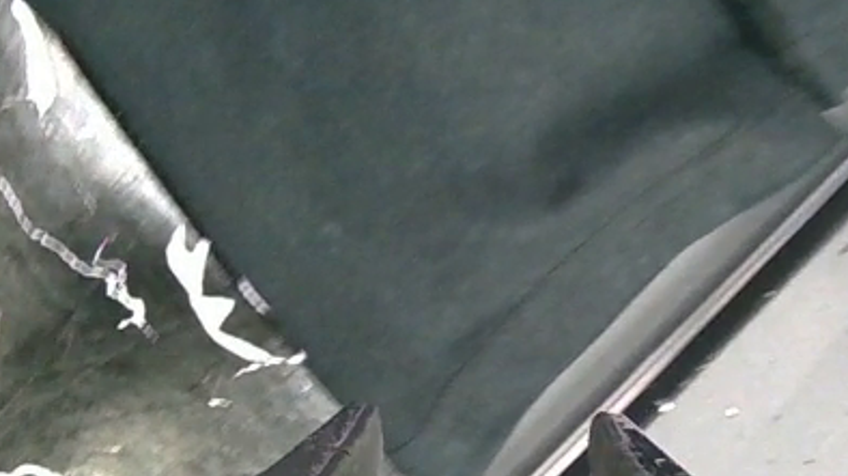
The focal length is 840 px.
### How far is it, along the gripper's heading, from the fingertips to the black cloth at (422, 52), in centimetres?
8.8

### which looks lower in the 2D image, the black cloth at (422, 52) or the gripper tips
the gripper tips

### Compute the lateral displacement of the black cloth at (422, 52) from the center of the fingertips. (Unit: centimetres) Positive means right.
-1.5

